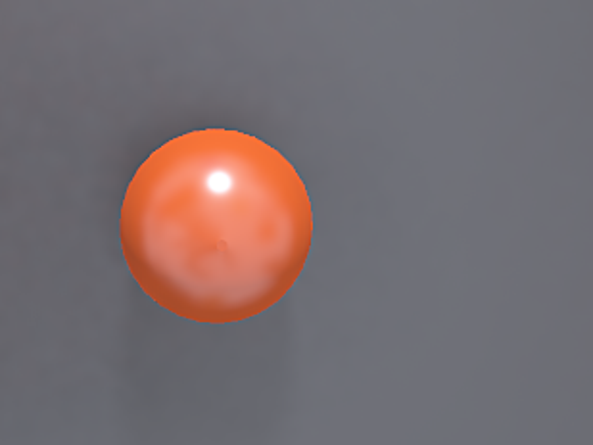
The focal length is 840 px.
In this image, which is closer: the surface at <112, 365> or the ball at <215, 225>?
ball at <215, 225>
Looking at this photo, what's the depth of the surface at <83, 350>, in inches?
8.3
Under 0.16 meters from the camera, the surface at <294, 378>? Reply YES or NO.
NO
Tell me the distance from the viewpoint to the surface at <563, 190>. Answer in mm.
223
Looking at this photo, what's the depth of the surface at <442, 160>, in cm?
21.7
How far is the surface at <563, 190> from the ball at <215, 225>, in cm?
9.9
